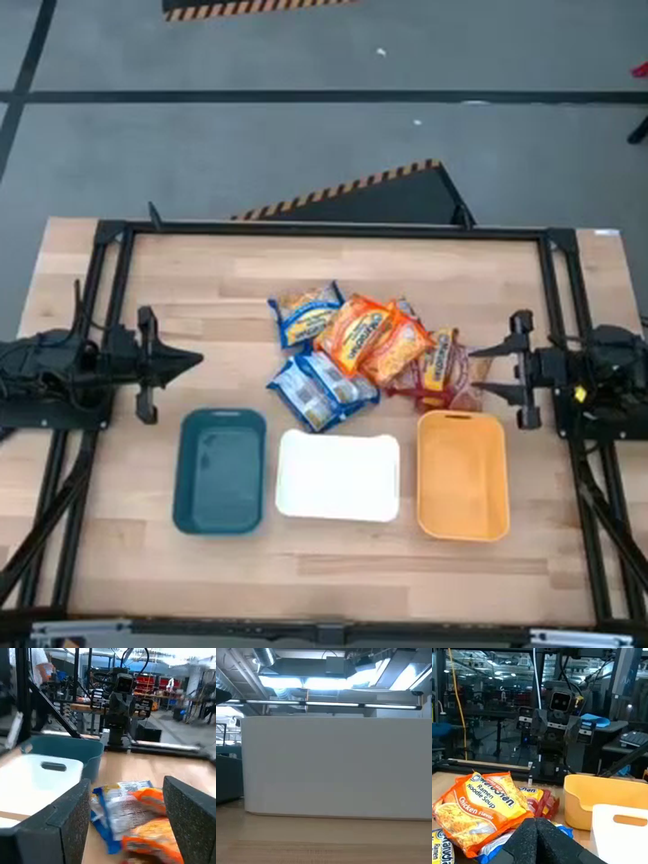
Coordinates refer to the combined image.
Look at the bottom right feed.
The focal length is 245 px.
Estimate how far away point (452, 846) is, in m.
0.384
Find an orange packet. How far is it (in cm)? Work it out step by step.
Pixel: (482, 805)
Edge pixels: (445, 833), (513, 784)
Apparent size = √((513 − 445)² + (833 − 784)²) = 84 px
True size ≈ 13.5 cm
Depth = focal length × true size / apparent size = 245 × 13.5 / 84 = 39.4 cm
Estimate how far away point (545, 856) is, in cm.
8.1
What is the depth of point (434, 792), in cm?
64.4
